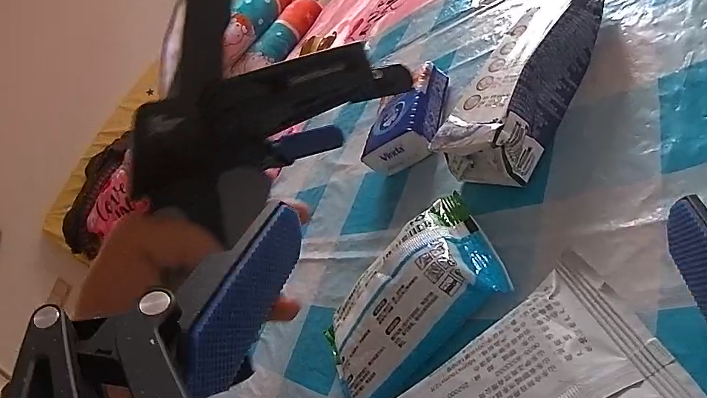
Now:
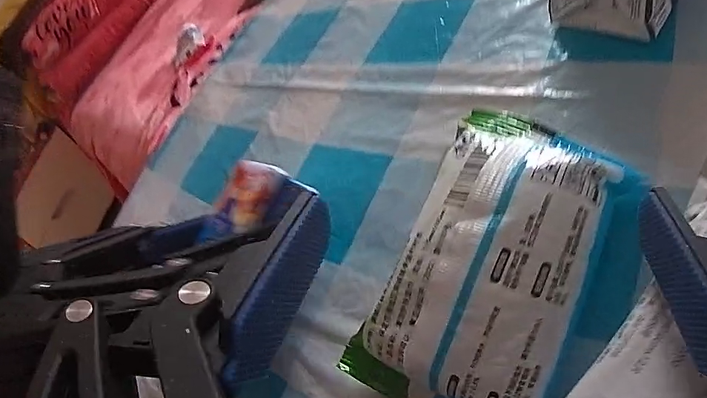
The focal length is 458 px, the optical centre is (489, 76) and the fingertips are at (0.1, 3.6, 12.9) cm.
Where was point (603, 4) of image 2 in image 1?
[481, 163]
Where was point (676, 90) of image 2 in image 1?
[543, 228]
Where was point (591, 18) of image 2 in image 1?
[478, 174]
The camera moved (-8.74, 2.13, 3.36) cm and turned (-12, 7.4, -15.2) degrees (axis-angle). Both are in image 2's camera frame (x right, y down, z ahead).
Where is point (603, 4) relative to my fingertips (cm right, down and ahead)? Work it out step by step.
In image 1: (481, 163)
Lens distortion: small
With the camera's turn undone = (481, 163) rotated by (12, -7.4, 15.2) degrees = (413, 55)
Parallax in x = 413 − 603 = -190 px
Pixels from centre = 413 − 489 = -76 px
Depth = (focal length × move right − pixels from centre × move ahead) ÷ parallax = (458 × (-8.74) − (-76) × 3.36) ÷ (-190) = (-4002.92 − (-255.36)) ÷ (-190) = -3747.56 ÷ (-190) = 19.7 cm
Right of the camera ≈ 5.1 cm
Down from the camera ≈ -3.2 cm
Offset = (right, down, depth) − fingertips = (5.1, -3.2, 19.7) − (0.1, 3.6, 12.9) = (5.0, -6.8, 6.8) cm
Between the fingers? no
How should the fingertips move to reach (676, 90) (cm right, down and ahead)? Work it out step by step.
In image 1: (543, 228)
Lens distortion: small
With the camera's turn undone = (543, 228) rotated by (12, -7.4, 15.2) degrees = (456, 128)
Parallax in x = 456 − 676 = -220 px
Pixels from centre = 456 − 489 = -33 px
Depth = (focal length × move right − pixels from centre × move ahead) ÷ parallax = (458 × (-8.74) − (-33) × 3.36) ÷ (-220) = (-4002.92 − (-110.88)) ÷ (-220) = -3892.04 ÷ (-220) = 17.7 cm
Right of the camera ≈ 7.7 cm
Down from the camera ≈ 0.6 cm
Offset = (right, down, depth) − fingertips = (7.7, 0.6, 17.7) − (0.1, 3.6, 12.9) = (7.6, -3.0, 4.8) cm
Between the fingers? no
